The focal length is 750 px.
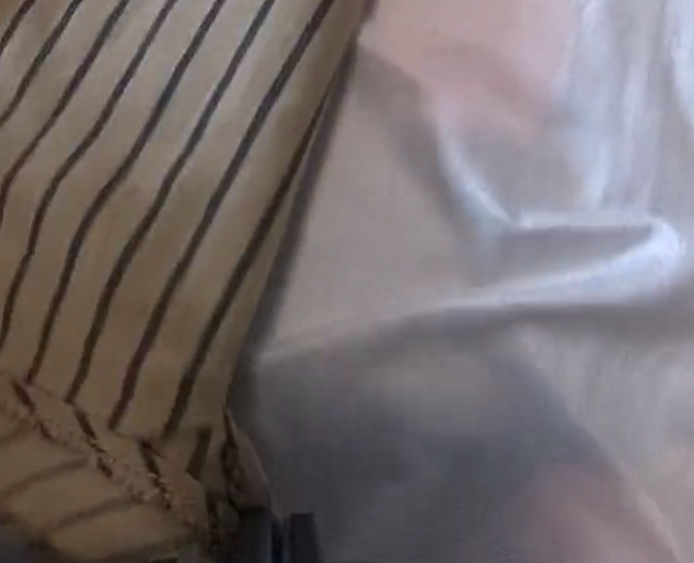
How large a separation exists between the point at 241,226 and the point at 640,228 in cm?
11.5

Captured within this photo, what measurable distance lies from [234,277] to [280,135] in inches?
1.56

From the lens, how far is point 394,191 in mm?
208

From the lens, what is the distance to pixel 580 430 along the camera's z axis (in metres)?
0.215

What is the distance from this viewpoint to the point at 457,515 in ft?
0.695

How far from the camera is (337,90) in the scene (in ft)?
0.675

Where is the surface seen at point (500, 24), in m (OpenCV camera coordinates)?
(0.045, -0.075, 0.208)

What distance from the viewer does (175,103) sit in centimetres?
19.5

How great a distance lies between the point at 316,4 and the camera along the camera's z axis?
197 mm

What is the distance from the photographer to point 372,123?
0.207 meters

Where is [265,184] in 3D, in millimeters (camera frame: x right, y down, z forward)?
(-21, -26, 197)

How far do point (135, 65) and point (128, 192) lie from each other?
0.036m

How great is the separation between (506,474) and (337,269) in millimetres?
77

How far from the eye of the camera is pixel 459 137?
0.208 metres

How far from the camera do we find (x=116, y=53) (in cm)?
19.5

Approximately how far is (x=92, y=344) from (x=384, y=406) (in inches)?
3.24

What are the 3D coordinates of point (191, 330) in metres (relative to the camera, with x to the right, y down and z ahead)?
(-0.041, 0.013, 0.194)

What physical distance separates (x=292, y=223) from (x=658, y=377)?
0.391 ft
